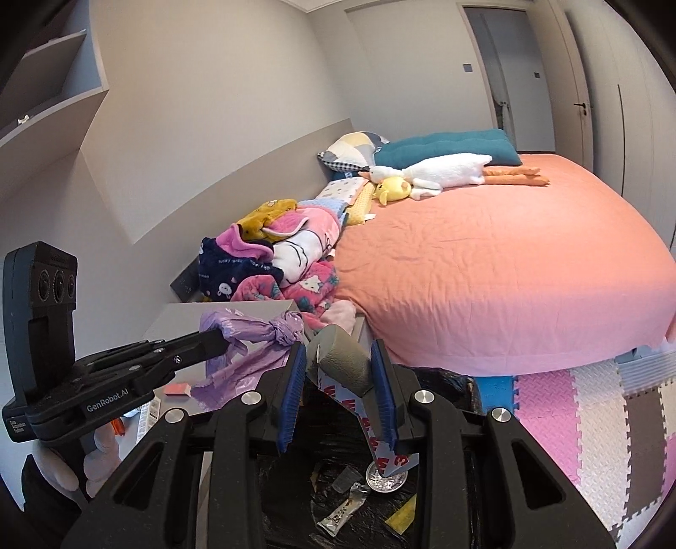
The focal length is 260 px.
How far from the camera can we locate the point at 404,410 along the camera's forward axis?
74 mm

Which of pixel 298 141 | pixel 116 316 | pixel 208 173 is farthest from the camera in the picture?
pixel 298 141

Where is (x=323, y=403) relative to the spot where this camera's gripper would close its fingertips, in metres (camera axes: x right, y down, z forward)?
(-0.030, 0.199, 0.347)

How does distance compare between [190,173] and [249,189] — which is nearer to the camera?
[190,173]

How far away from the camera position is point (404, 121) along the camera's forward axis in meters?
2.287

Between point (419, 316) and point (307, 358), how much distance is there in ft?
2.381

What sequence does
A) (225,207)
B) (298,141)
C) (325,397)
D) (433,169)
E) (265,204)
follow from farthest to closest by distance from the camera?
1. (298,141)
2. (433,169)
3. (265,204)
4. (225,207)
5. (325,397)

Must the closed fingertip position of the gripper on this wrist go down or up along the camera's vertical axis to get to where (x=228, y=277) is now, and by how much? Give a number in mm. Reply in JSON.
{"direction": "up", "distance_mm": 57}

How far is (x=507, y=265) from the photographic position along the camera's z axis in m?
0.738

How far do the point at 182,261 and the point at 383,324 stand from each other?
70.1cm

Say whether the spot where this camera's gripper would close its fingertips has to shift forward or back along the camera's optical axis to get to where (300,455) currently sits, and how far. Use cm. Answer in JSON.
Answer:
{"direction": "forward", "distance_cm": 30.1}

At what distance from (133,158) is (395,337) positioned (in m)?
1.055

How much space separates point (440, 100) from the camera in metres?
2.021

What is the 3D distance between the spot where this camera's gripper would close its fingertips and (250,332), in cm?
7.2

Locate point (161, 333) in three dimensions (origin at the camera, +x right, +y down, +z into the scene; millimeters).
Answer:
(-462, 129, 558)

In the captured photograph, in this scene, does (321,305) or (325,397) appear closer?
(325,397)

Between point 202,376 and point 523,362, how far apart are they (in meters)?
0.987

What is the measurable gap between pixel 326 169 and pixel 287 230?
3.585 ft

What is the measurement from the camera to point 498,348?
748 millimetres

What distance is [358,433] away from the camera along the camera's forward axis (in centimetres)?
48.5

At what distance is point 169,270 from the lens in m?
0.699

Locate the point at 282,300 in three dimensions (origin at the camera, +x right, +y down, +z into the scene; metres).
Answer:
(-0.106, 0.031, 0.491)

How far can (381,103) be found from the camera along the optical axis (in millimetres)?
2222

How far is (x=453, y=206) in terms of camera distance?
112.9cm

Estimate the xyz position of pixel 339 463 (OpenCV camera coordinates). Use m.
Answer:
(0.001, 0.380, 0.460)

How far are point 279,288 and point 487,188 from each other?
46.25 inches
